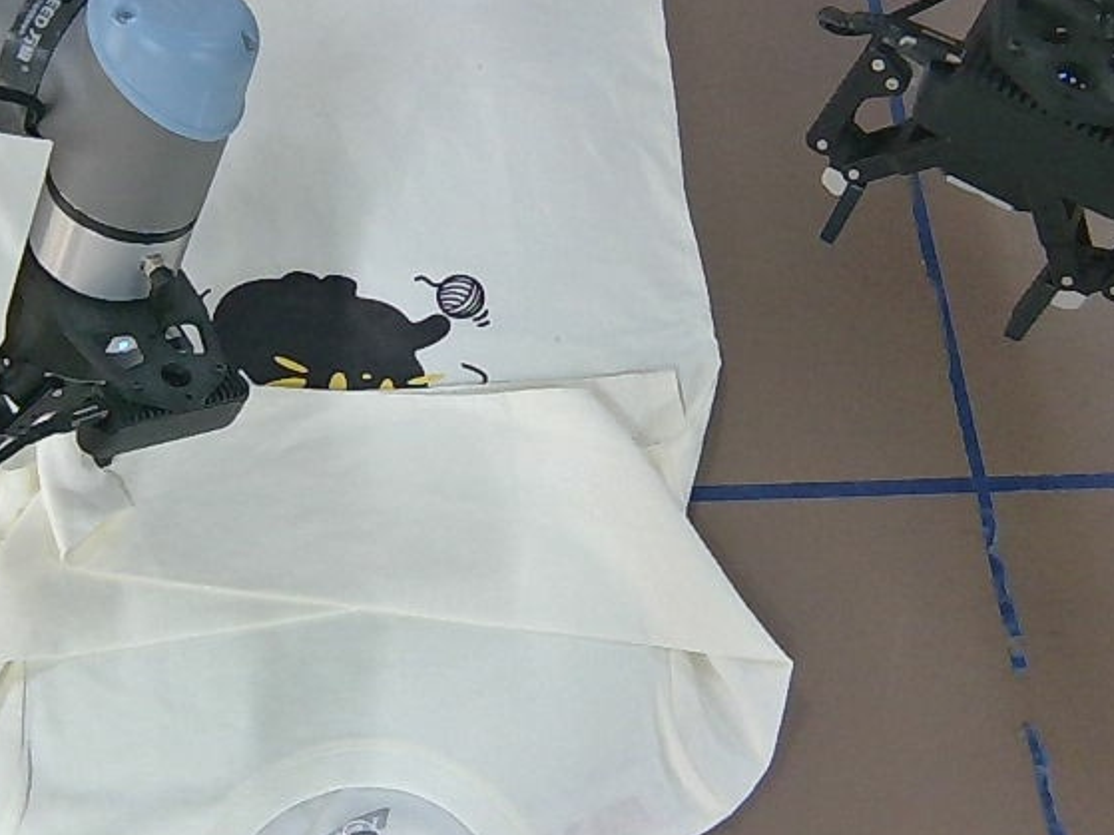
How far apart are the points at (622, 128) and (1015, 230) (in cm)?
27.5
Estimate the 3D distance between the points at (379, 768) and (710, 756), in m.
0.187
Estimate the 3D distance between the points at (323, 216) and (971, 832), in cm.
53.5
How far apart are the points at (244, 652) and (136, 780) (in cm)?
8.9
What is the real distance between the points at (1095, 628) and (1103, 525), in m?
0.068
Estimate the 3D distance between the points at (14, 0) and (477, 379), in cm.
38.6
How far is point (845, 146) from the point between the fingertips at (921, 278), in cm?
7.7
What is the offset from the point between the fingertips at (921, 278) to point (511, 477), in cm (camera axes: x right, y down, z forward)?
-17.8, 11.3, 19.0
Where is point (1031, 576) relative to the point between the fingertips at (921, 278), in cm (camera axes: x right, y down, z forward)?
13.9, 17.5, 20.3
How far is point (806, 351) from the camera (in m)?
0.890
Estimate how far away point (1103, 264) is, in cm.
58.2
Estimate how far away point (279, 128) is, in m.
0.938
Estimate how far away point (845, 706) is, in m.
0.797
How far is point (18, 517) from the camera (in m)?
0.804
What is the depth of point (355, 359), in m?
0.876
